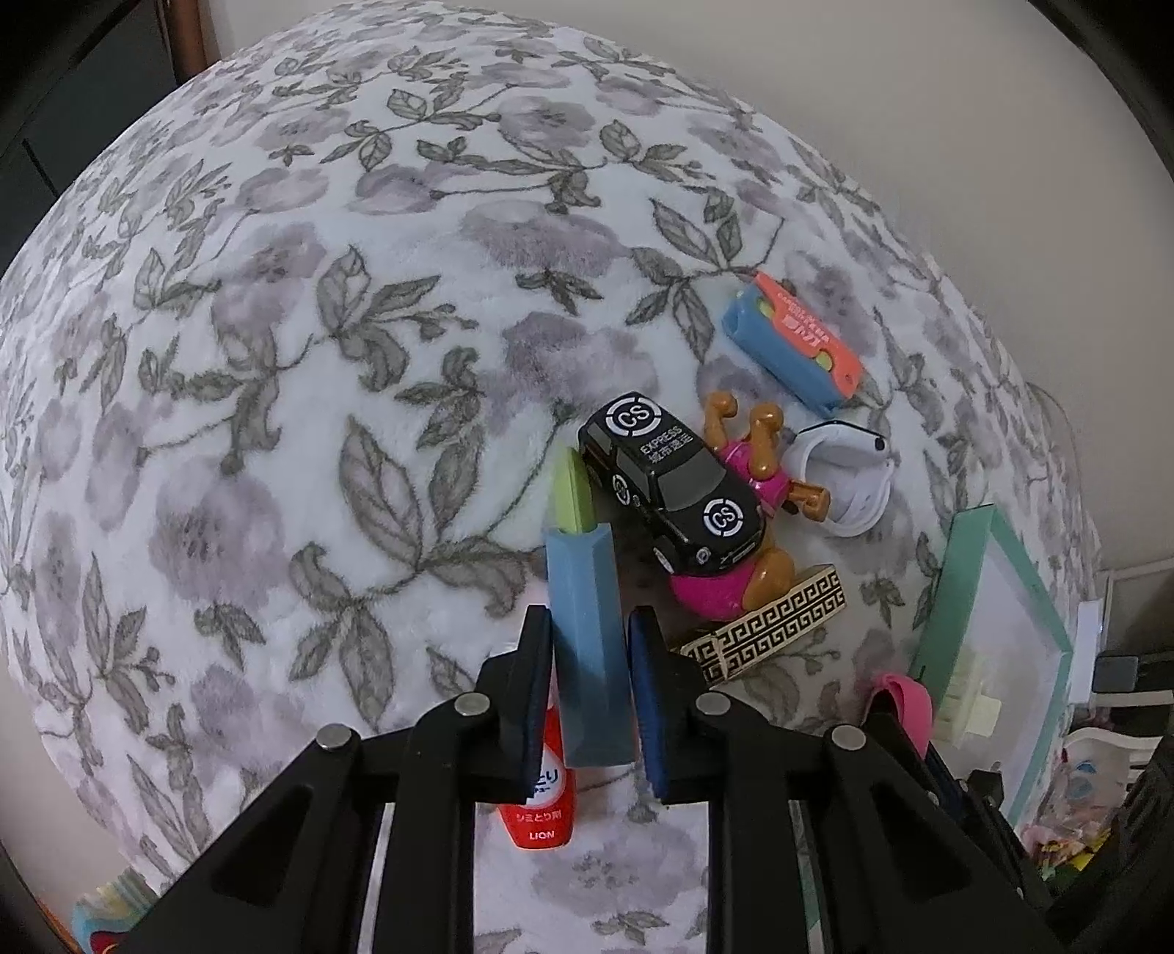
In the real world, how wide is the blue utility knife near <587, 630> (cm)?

1.8

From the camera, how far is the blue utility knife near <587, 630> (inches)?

4.4

